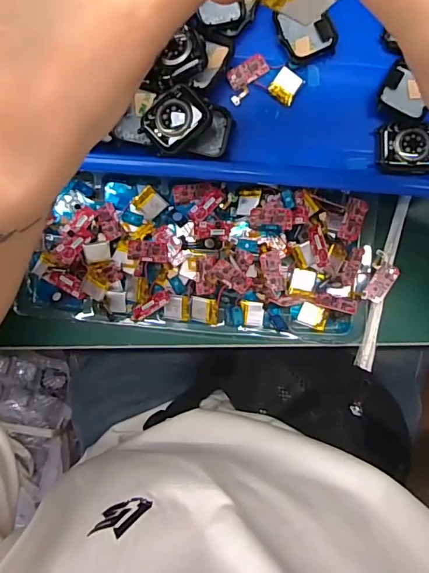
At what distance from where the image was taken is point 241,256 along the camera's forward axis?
1.067ft

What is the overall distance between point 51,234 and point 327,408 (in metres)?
0.300

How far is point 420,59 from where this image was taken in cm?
13.8

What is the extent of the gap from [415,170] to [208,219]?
0.149 meters

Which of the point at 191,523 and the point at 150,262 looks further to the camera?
the point at 150,262

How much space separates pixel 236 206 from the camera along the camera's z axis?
13.18 inches

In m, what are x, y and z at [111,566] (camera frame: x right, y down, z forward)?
(-0.050, 0.136, 0.222)

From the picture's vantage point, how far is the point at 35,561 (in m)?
0.242

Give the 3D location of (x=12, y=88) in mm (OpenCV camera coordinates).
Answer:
(-59, -58, 134)

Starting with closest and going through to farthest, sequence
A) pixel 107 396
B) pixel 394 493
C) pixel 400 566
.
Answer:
pixel 400 566, pixel 394 493, pixel 107 396

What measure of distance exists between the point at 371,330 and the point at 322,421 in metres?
0.149

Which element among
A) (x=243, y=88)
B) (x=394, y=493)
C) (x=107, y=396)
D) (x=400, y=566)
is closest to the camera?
(x=400, y=566)

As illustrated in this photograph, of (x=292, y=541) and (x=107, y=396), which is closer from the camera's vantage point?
(x=292, y=541)

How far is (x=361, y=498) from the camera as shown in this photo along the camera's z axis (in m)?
0.295

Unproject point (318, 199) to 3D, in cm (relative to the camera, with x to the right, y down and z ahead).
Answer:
(7.3, -6.1, 32.2)

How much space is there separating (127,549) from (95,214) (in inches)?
8.56

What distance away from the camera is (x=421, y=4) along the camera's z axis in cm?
12.2

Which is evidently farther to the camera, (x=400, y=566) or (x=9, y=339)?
(x=9, y=339)

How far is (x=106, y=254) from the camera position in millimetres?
331

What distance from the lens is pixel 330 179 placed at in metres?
0.332

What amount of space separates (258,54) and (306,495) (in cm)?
30.5

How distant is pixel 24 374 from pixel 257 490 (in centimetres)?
68.4

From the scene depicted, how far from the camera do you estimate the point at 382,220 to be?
342mm
